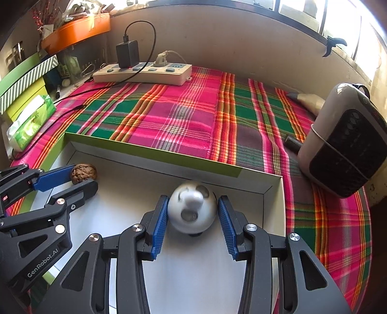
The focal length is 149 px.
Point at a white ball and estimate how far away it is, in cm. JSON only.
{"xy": [192, 210], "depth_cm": 10.4}
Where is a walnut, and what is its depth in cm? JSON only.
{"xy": [83, 173], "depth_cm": 11.6}
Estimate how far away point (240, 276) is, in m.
0.091
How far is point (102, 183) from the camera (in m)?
0.134
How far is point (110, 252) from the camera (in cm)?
6.1
